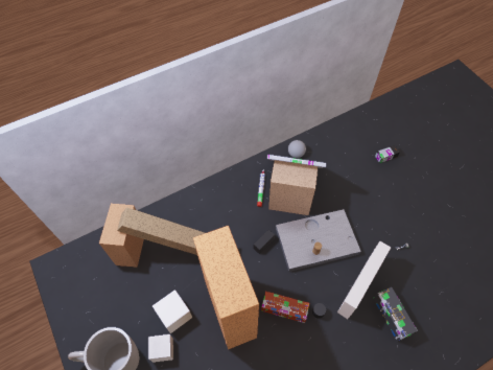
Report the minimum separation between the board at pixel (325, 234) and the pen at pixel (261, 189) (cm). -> 6.5 cm.
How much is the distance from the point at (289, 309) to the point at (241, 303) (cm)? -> 25.2 cm.
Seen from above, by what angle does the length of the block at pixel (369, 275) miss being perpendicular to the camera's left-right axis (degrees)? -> 36°.
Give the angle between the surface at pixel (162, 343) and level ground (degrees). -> 0°.
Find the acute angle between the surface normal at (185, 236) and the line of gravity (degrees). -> 32°.
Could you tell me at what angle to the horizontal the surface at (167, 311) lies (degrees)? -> 0°.
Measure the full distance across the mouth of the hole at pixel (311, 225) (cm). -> 3.2 cm.
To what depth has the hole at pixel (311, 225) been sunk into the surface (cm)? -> 1.0 cm.
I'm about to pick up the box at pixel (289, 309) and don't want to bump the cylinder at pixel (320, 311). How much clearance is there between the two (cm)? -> 1.1 cm.
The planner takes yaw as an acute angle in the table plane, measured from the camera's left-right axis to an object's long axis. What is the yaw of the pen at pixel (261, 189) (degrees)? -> 83°.
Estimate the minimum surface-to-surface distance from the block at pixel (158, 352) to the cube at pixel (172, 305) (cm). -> 1.0 cm.
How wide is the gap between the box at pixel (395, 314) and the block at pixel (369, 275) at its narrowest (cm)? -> 2.4 cm.
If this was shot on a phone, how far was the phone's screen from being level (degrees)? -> 31°.
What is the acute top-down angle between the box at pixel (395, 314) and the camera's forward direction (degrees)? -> 21°.
